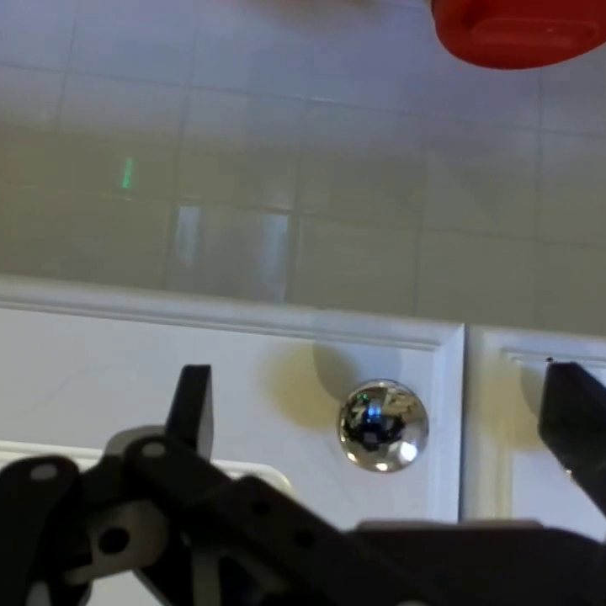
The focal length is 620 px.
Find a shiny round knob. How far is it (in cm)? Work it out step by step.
Pixel: (381, 415)
Edges: (383, 380), (383, 471)
Size in the image = 471 − 380 = 91 px
Actual size ≈ 3.2 cm
Depth = focal length × actual size / size in the image = 620 × 3.2 / 91 = 21.8 cm
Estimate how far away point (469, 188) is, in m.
0.602
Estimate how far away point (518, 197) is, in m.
0.605
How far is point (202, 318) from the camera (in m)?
0.235
